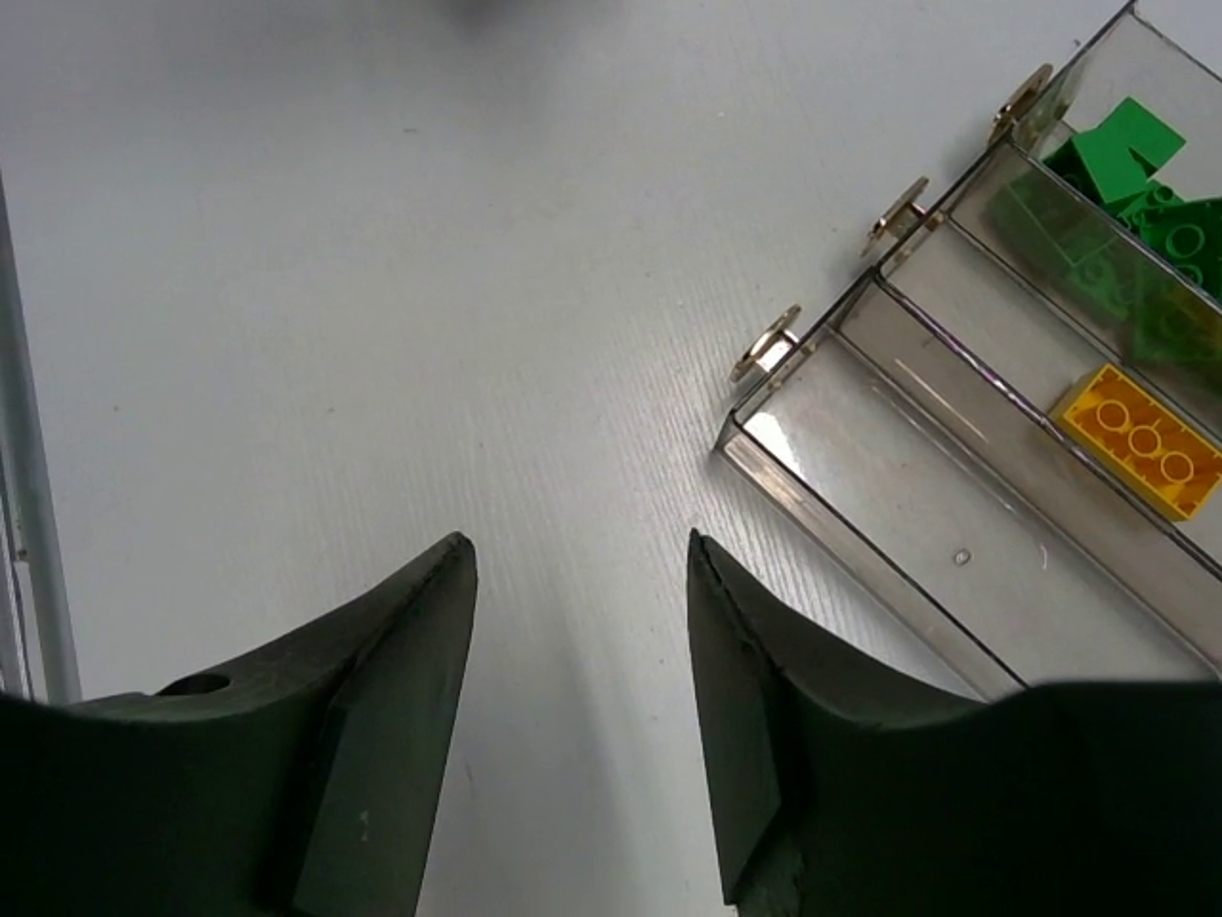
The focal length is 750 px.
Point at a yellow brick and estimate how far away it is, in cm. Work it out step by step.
Location: (1131, 430)
Edge pixels: (1113, 473), (1168, 409)
Size in the image = sqrt((1168 - 1113)^2 + (473 - 409)^2) = 84 px
True size ≈ 3.5 cm
Depth = focal length * true size / size in the image = 750 * 3.5 / 84 = 31.2 cm
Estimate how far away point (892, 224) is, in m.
0.306
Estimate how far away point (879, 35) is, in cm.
36.8
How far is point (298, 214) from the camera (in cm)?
36.1
